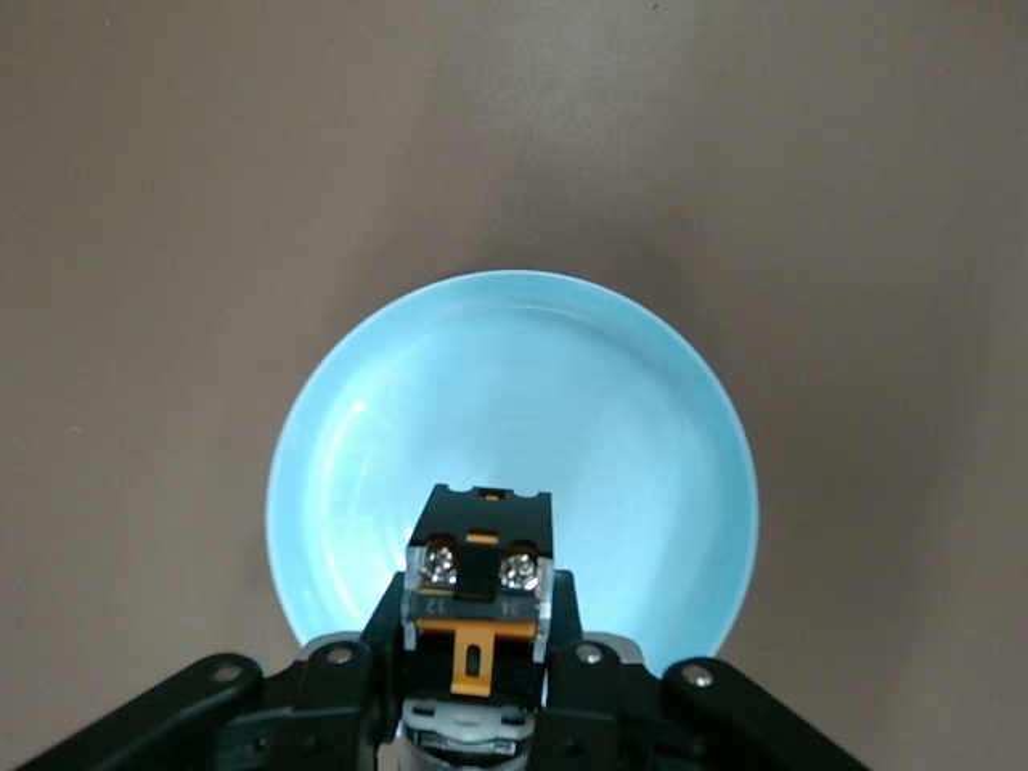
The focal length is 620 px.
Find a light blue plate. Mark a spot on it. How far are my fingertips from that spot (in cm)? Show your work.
Where the fingertips would meet: at (480, 627), depth ≈ 16.4 cm
Light blue plate: at (526, 381), depth ≈ 25.0 cm
Forward = object depth - fingertip depth = 25.0 - 16.4 = 8.6 cm
Right of the fingertips ≈ 1.3 cm
Down from the fingertips ≈ -6.7 cm
Total distance = √(forward² + right² + down²) = √(8.6² + 1.3² + (-6.7)²) = 11.0 cm
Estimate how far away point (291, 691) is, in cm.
11.0
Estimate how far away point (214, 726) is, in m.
0.101
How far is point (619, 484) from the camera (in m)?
0.252
